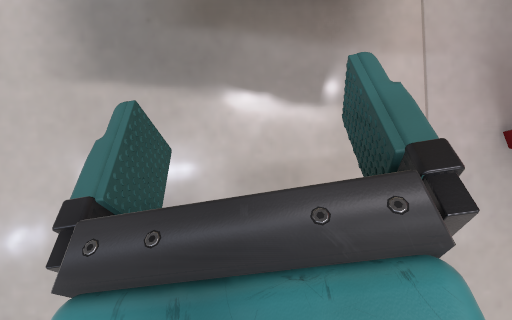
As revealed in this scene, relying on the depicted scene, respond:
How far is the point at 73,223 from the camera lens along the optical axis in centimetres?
8.2

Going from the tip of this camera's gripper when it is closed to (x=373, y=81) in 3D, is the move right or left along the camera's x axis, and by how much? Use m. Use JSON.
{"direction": "right", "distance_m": 0.048}

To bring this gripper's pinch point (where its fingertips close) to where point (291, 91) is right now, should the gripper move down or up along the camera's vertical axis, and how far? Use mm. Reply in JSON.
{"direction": "up", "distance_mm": 50}

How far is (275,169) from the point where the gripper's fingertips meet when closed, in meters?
0.165

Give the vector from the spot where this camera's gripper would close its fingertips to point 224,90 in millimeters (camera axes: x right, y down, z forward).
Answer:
(-29, -51, 155)

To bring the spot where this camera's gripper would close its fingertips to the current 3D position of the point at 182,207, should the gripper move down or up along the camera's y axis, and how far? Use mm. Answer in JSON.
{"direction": "down", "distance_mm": 38}

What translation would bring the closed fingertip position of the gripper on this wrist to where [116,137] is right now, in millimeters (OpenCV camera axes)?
(-52, 16, -23)

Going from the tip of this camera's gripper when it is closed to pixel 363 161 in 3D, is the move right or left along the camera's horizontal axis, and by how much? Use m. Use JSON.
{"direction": "right", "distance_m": 0.051}

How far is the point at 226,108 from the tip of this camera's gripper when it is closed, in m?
0.161

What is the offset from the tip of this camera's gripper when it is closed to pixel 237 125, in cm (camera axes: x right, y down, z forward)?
(-1.5, -1.3, 15.6)

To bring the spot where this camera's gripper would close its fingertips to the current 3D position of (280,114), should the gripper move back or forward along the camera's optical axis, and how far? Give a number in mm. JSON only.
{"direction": "forward", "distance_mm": 158}

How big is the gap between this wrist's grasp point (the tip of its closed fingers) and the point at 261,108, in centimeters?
16.1

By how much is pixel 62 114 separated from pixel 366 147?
30.6 centimetres

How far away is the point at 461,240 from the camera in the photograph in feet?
0.979

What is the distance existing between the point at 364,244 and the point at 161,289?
47 millimetres

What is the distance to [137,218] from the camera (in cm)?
7.2

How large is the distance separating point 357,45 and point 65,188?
0.352 metres

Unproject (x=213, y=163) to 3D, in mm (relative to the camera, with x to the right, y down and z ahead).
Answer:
(-46, 4, 285)

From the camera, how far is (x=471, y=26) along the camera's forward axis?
29.5 centimetres

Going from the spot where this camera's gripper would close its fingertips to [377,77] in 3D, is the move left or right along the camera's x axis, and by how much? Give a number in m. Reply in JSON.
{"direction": "right", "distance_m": 0.049}
